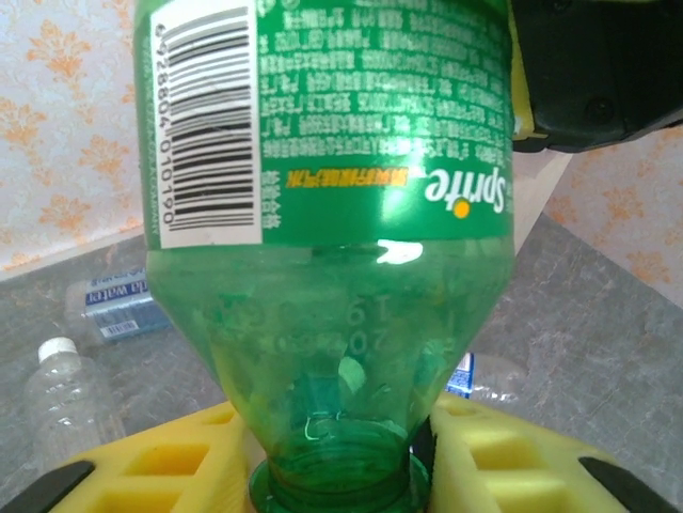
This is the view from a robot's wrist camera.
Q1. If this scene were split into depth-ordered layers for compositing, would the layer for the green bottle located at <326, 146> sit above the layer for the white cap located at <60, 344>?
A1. yes

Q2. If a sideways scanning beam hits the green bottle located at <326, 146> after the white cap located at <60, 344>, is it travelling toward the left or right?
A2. right

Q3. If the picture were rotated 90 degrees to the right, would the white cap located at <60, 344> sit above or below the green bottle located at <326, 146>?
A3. above

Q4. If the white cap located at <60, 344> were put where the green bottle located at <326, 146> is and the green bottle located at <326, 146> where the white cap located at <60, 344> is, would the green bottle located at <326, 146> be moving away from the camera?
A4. yes

